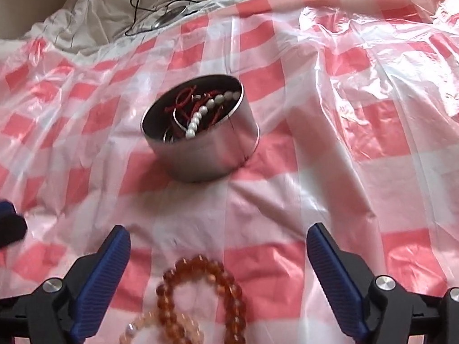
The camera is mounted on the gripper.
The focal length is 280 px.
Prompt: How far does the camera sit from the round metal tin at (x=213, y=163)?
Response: 222 millimeters

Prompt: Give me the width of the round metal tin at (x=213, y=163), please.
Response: 88 millimeters

